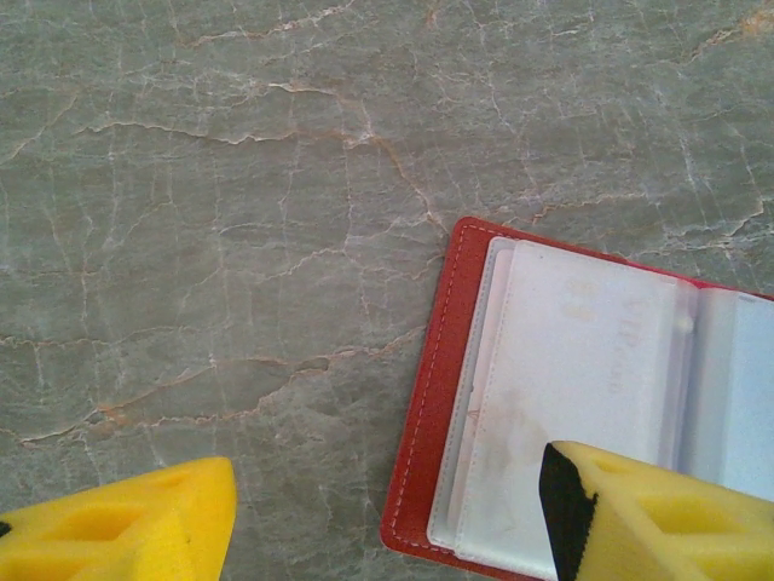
Q1. Lateral shift needed to align the end effector with the wallet @ x=558, y=341?
A1. 52 millimetres to the right

Q2. What is the remaining forward travel for the fingers to reach the wallet @ x=558, y=341?
A2. ~56 millimetres

